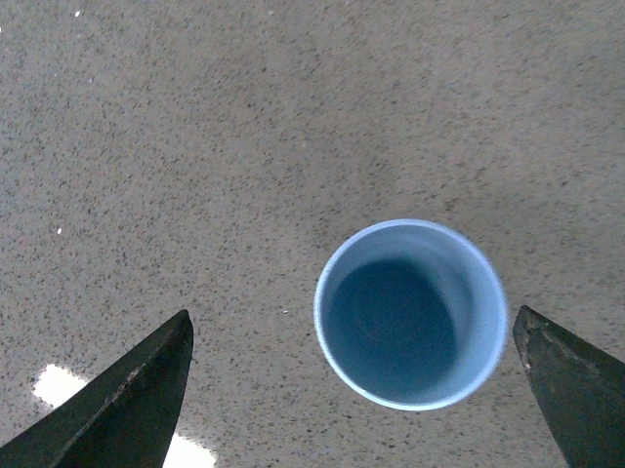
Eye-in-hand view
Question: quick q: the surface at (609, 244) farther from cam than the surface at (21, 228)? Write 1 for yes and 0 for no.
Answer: 0

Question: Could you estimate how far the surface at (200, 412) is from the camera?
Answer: 257 millimeters

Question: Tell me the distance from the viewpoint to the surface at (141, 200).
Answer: 290 millimeters

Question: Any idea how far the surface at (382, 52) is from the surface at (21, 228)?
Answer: 307 millimeters

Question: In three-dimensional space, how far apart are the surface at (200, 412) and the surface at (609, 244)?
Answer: 291 millimeters

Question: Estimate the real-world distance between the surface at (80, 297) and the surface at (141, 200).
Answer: 83 millimeters

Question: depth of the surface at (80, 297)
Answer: 280 millimeters

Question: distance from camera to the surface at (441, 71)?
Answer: 288 millimeters

